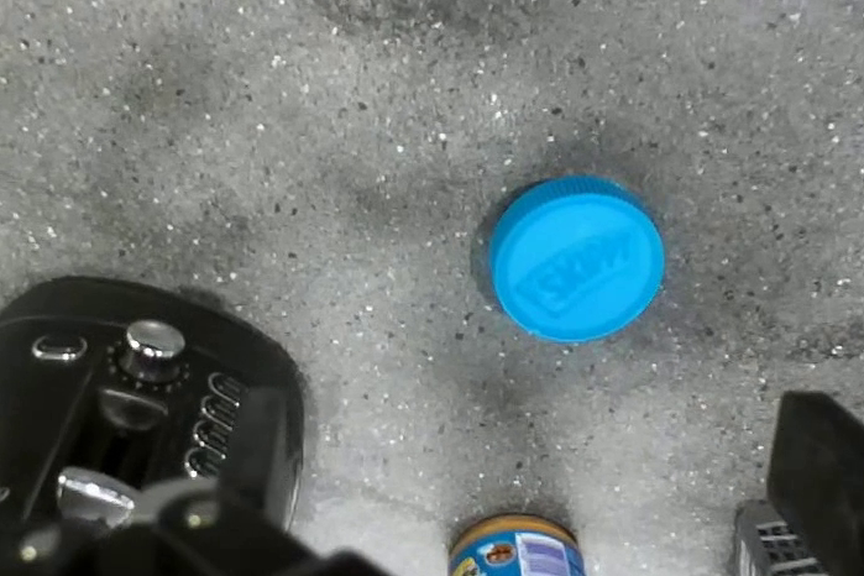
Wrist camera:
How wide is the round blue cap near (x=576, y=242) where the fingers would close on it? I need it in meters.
Around 0.073 meters, I'd say.
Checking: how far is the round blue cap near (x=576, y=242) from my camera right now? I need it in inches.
Close to 15.0 inches.
